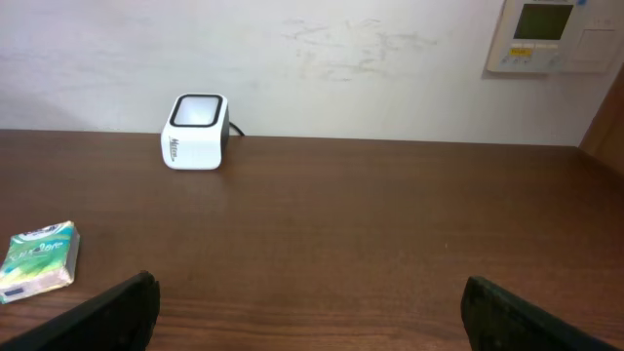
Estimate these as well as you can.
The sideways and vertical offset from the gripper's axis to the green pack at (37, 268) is 24.5cm left and 12.2cm down.
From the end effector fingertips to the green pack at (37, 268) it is 31.1cm.
